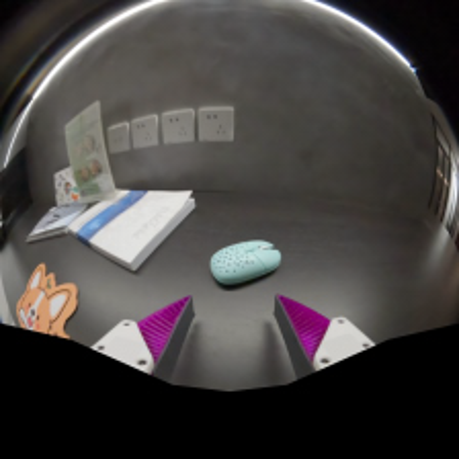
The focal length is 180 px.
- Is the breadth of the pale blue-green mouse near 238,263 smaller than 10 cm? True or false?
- true
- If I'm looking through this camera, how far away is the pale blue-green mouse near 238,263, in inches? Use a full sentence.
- The pale blue-green mouse near 238,263 lies at roughly 9.3 in from the camera.
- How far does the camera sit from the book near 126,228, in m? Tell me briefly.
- The book near 126,228 is at a depth of 0.312 m.
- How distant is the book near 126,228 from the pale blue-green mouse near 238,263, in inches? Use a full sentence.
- The straight-line distance between the pale blue-green mouse near 238,263 and the book near 126,228 is 9.2 in.
